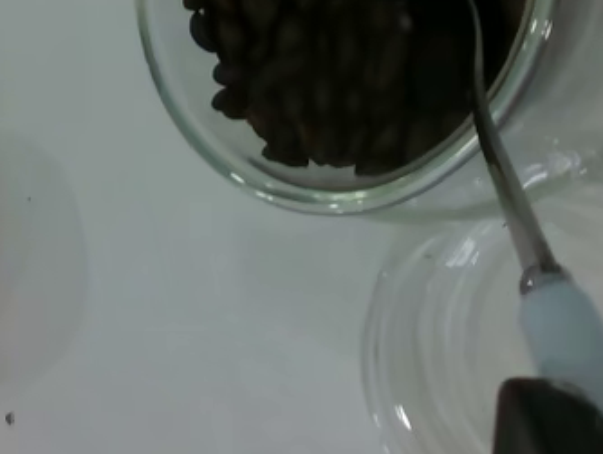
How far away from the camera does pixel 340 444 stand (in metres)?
0.297

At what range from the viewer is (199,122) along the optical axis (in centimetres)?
22.1

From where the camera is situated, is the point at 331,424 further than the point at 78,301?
No

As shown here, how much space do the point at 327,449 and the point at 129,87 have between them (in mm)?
120

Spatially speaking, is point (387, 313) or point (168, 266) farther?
point (168, 266)

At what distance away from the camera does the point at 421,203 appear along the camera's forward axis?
276mm

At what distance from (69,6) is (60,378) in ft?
0.396

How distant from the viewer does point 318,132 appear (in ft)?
0.676

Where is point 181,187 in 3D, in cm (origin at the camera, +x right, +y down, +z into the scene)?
(-3.5, -1.2, 31.9)

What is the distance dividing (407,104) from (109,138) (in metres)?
0.156

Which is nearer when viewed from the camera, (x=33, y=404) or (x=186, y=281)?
(x=186, y=281)

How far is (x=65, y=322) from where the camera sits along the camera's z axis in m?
0.353

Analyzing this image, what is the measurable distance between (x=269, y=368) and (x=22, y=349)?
10.3 centimetres

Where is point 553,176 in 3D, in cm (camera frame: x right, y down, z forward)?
(5.6, -1.2, 25.7)

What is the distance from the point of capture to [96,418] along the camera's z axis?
1.145 feet

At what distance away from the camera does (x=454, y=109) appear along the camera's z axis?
198 mm

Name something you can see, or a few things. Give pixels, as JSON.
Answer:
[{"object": "blue spoon", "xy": [546, 293]}]

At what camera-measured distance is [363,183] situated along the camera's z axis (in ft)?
0.663
